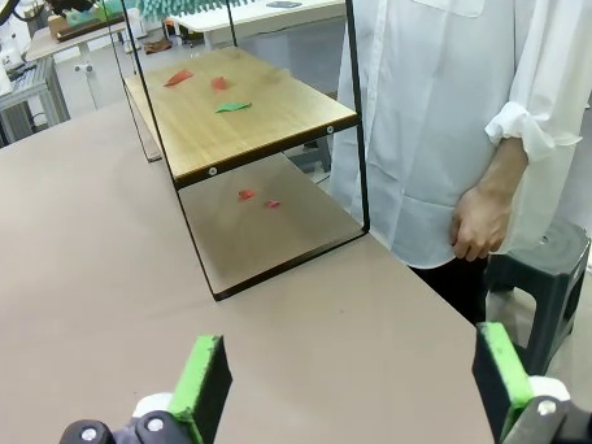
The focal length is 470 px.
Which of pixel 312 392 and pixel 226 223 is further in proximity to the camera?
pixel 226 223

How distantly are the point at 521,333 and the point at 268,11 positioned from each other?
5.183 feet

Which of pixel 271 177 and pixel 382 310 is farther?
pixel 271 177

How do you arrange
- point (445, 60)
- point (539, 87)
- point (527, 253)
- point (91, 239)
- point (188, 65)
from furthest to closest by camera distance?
point (527, 253) > point (188, 65) > point (91, 239) > point (445, 60) > point (539, 87)

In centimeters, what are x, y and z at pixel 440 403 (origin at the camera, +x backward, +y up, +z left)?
(-37.4, -15.9, -12.4)

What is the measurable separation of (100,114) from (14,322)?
2.230ft

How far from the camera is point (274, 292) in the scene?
0.518 meters

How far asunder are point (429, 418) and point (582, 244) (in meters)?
0.924

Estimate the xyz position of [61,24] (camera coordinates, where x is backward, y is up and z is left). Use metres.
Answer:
(-2.167, 1.054, 1.294)

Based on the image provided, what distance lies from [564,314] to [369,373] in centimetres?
92.3

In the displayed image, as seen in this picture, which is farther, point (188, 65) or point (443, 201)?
point (188, 65)

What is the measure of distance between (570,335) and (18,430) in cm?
135.4

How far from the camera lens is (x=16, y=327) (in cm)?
51.7

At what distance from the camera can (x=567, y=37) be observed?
0.419 metres

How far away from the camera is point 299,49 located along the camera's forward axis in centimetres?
396.5

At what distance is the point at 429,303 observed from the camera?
1.539ft

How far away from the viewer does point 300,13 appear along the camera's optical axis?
181.4cm

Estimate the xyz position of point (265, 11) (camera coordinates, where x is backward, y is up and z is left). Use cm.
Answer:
(-185.3, 89.6, 14.1)

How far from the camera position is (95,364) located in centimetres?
46.2

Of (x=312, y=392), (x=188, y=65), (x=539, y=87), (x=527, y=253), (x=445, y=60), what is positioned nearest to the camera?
(x=312, y=392)

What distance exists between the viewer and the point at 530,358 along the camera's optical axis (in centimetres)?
109.8

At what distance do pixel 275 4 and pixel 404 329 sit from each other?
1.874 m

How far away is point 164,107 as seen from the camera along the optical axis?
582mm
